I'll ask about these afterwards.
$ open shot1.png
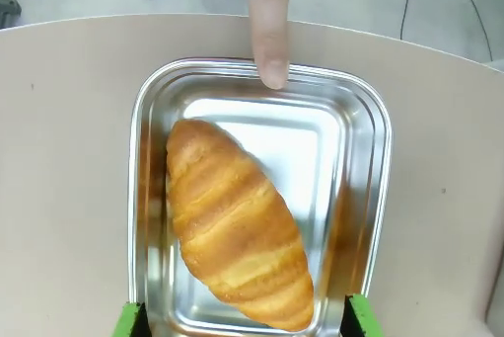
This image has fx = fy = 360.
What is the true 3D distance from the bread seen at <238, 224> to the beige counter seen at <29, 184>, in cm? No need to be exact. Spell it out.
Sixteen centimetres
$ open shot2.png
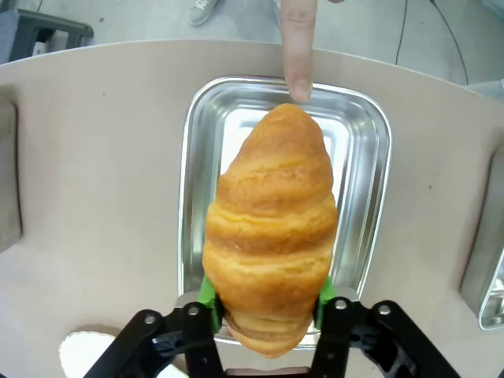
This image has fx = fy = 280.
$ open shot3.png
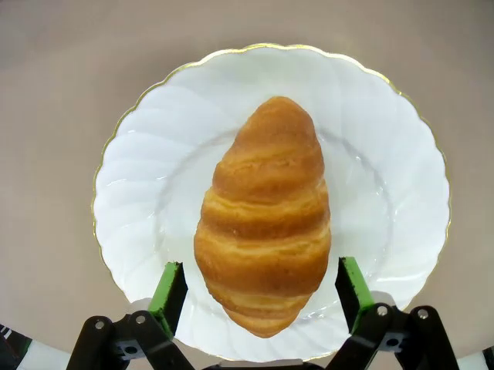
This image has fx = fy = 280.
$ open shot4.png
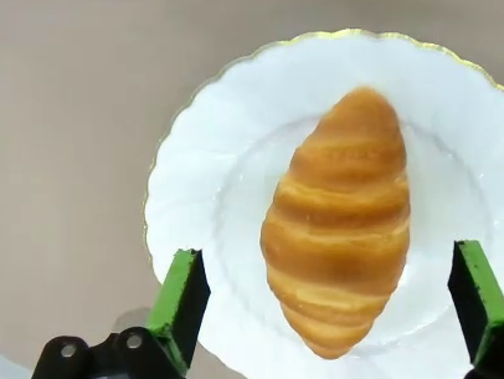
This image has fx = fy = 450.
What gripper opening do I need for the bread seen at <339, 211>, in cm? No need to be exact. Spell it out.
Six centimetres
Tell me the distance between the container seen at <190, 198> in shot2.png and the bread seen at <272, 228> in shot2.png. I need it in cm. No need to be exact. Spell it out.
Nine centimetres
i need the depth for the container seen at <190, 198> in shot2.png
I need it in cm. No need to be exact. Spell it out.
Eighteen centimetres
